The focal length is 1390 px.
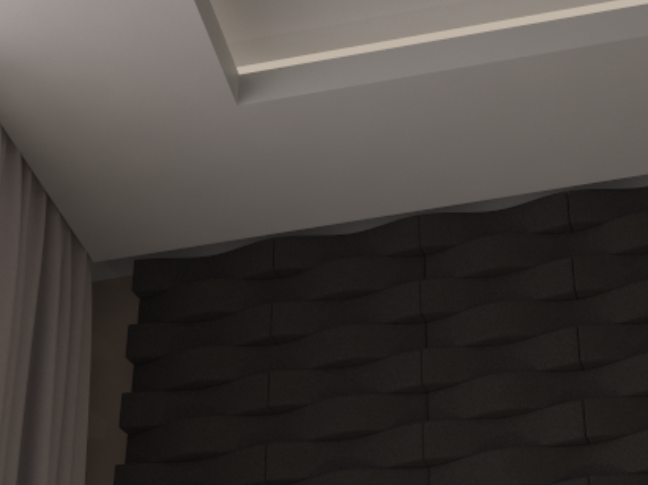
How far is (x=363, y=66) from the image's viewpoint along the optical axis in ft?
10.7

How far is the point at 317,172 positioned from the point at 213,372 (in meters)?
0.58

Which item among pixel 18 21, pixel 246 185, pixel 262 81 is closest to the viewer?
pixel 18 21

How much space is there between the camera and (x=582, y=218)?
3519 mm

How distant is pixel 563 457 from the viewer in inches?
127

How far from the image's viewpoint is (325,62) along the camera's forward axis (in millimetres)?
3320

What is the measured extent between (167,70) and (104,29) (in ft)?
0.57

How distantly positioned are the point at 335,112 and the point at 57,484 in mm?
1132

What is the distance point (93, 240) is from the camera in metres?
3.87

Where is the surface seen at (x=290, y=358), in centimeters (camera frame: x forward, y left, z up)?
(365, 8, -30)

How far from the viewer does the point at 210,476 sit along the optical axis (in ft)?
11.6

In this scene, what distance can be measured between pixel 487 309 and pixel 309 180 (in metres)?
0.56

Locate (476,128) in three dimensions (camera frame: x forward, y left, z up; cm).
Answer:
(337, -37, 28)

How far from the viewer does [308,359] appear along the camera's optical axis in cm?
361

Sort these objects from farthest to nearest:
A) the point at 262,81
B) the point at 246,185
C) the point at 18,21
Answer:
the point at 246,185 → the point at 262,81 → the point at 18,21

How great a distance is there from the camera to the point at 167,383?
146 inches

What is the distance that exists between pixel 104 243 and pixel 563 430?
4.49 feet

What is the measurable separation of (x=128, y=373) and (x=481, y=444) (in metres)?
1.04

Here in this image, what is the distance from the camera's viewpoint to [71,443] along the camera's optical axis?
3.60 meters

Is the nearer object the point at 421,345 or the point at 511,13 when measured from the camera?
the point at 511,13

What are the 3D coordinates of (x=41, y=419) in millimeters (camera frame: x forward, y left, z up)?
(3422, 648, -419)

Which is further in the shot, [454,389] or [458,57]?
[454,389]

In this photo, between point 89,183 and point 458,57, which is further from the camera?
point 89,183
